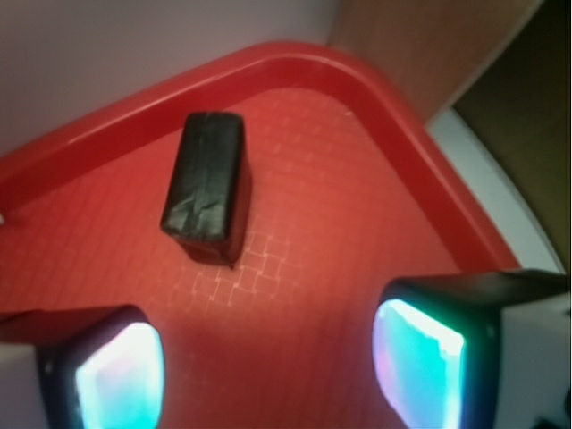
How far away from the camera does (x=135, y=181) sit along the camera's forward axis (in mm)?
138

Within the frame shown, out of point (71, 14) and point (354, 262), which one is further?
point (354, 262)

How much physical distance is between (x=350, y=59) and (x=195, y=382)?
166 mm

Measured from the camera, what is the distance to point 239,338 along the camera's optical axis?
12.2 centimetres

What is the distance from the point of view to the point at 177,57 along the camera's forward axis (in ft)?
0.429

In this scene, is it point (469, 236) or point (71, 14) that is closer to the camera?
point (71, 14)

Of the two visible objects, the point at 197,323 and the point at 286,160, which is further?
the point at 286,160

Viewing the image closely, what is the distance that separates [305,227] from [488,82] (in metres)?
0.119

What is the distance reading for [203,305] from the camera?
4.91 inches

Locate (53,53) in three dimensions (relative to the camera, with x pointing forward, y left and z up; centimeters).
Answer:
(10.2, 8.2, 6.2)

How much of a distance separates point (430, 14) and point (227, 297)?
13.9 cm

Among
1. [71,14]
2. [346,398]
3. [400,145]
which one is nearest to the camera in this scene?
[71,14]

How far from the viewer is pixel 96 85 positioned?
12.2 cm

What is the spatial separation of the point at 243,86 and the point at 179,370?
0.441 feet

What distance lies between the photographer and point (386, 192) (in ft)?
0.468

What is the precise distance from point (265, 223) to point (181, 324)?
0.185 feet

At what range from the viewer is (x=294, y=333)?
0.404 feet

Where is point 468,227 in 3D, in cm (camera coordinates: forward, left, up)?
(12.5, -8.6, -0.4)

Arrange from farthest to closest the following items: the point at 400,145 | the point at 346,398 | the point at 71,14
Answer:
the point at 400,145 → the point at 346,398 → the point at 71,14

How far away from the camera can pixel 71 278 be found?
0.125 meters

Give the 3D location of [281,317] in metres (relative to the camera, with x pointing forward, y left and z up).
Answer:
(0.125, -0.004, -0.042)

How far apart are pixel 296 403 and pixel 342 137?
124 mm

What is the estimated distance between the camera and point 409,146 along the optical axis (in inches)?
5.33
